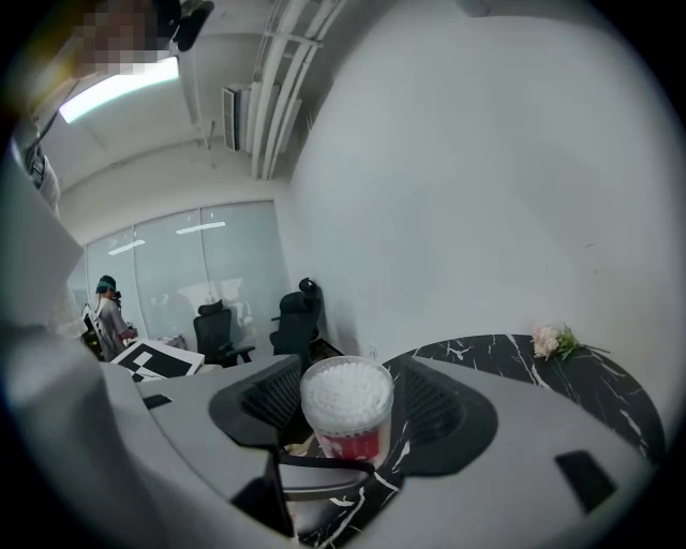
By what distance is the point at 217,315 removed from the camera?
177.6 centimetres

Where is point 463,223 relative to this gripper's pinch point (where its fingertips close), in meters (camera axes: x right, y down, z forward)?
(0.480, -0.264, 0.450)

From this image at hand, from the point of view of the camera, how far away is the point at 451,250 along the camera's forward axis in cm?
62.7

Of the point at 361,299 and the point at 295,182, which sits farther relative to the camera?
the point at 295,182

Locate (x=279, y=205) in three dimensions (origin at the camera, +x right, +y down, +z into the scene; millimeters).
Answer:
(-1113, -1172, 2469)

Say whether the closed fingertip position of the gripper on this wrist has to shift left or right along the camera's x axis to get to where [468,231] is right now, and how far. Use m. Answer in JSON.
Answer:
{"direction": "right", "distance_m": 0.494}

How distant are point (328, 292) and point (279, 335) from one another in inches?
28.61

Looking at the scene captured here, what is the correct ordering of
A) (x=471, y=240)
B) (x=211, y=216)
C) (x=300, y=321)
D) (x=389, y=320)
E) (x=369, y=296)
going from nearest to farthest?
(x=471, y=240), (x=389, y=320), (x=369, y=296), (x=300, y=321), (x=211, y=216)

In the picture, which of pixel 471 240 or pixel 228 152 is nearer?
pixel 471 240

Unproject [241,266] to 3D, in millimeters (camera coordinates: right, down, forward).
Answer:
(-1545, -138, 2163)

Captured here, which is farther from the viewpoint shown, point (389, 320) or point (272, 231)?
point (272, 231)

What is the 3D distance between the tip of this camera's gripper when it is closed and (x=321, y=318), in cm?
239.0

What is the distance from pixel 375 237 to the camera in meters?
1.033

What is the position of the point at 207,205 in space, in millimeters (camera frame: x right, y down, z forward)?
(-2106, -1070, 1911)

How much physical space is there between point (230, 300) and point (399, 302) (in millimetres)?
2280

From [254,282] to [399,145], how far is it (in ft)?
7.840

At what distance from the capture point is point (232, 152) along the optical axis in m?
2.037

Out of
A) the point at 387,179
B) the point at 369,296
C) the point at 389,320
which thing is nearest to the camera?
the point at 387,179

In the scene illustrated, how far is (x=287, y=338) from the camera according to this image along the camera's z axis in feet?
4.529

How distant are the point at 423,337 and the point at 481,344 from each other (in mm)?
393

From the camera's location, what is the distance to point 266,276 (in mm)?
2334

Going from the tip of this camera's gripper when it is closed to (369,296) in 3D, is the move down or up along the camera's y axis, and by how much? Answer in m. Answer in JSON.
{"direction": "down", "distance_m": 0.106}

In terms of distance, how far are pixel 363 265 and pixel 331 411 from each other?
114.6 centimetres

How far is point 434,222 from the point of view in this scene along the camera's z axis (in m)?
0.667

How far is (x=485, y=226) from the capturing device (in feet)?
1.593

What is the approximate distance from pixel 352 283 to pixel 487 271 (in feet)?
3.358

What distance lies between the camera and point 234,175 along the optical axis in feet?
6.889
